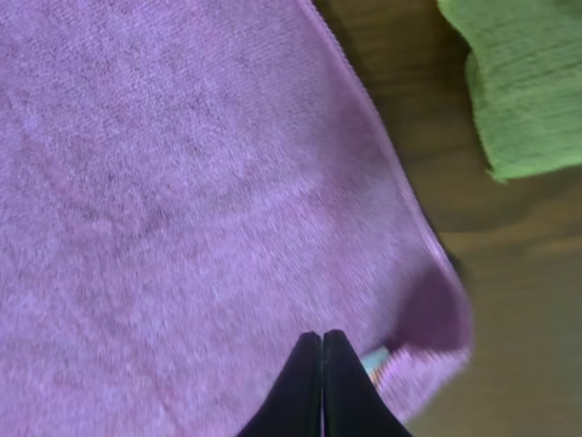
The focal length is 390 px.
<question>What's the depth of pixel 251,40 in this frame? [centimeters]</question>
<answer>Roughly 17.3 cm.</answer>
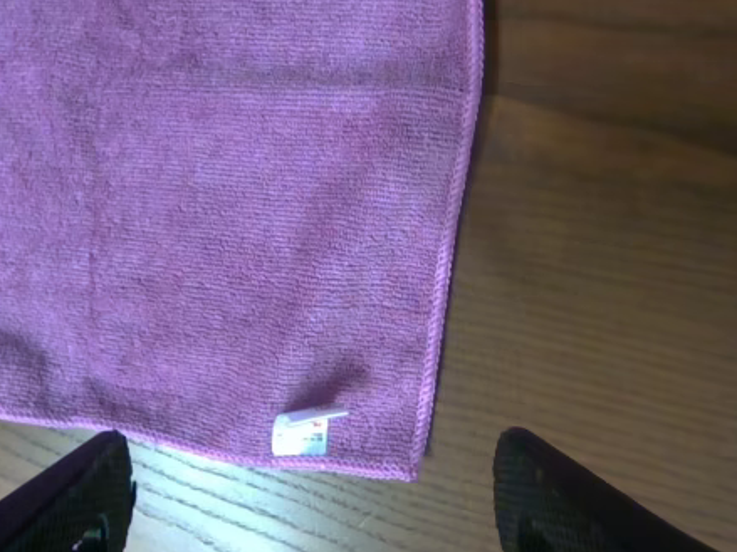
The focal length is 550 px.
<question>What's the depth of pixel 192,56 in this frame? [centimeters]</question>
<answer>Roughly 19.6 cm.</answer>
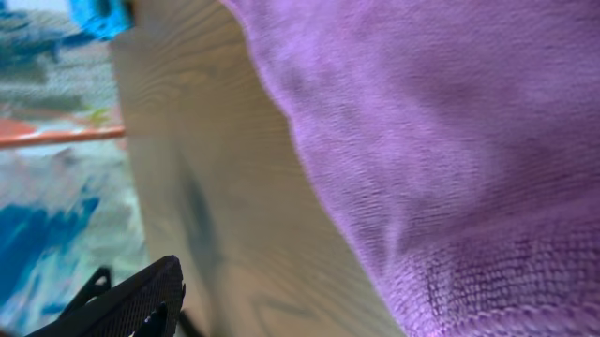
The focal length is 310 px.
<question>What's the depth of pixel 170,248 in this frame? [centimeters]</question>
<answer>Roughly 57.8 cm.</answer>
